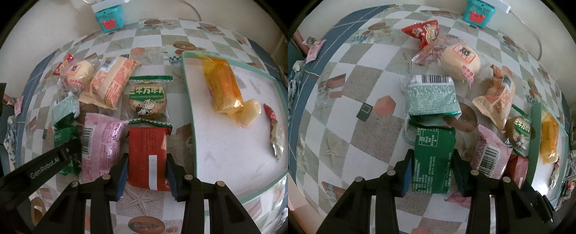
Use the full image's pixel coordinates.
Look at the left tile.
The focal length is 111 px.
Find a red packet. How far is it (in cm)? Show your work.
Location: (149, 154)
Edges: (128, 158), (166, 159)
Apparent span = sqrt((166 - 128)^2 + (159 - 158)^2) = 38 px
Actual span ≈ 3.9 cm
Depth = focal length * actual span / apparent span = 111 * 3.9 / 38 = 11.4 cm
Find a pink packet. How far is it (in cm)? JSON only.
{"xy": [102, 144], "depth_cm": 11.2}
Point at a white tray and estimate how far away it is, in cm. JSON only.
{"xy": [234, 153], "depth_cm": 12.0}
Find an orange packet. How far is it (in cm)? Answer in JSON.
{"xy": [223, 86], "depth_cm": 10.3}
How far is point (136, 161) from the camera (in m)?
0.11
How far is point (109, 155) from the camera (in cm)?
11.3
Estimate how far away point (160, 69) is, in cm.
17.2
